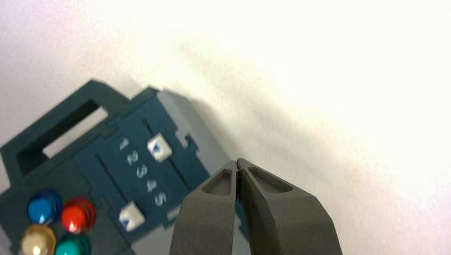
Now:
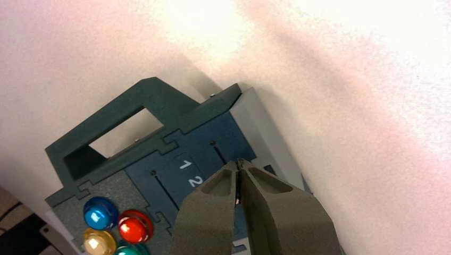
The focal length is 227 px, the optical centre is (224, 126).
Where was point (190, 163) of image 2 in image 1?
[127, 143]
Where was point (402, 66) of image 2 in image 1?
[292, 76]
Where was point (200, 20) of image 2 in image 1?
[146, 54]
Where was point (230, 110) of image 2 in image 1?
[157, 96]
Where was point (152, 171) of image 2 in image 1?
[96, 155]
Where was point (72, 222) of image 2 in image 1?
[11, 224]
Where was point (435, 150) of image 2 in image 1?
[332, 137]
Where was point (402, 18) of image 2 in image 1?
[284, 46]
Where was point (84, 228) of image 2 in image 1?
[25, 226]
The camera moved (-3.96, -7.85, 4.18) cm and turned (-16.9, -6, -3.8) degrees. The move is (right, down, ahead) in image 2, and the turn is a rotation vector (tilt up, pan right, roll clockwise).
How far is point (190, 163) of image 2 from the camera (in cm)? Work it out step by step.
Same point in image 1: (127, 143)
Lens distortion: small
Corrected for the turn = (127, 143) rotated by (16.9, 6, 3.8) degrees = (153, 70)
Disparity in y = 70 - 163 = -93 px
Pixels from centre = 70 - 126 = -56 px
Depth = (focal length × move down - pixels from centre × move ahead) / disparity = (227 × (-7.85) - (-56) × 4.18) / (-93) = (-1781.95 - (-234.08)) / (-93) = -1547.87 / (-93) = 16.6 cm
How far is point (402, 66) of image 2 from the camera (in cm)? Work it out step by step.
Same point in image 1: (292, 76)
Lens distortion: small
Corrected for the turn = (292, 76) rotated by (16.9, 6, 3.8) degrees = (335, 1)
Disparity in x = 335 - 402 = -67 px
Pixels from centre = 335 - 224 = 111 px
Depth = (focal length × move right - pixels from centre × move ahead) / disparity = (227 × (-3.96) - 111 × 4.18) / (-67) = (-898.92 - 463.98) / (-67) = -1362.9 / (-67) = 20.3 cm
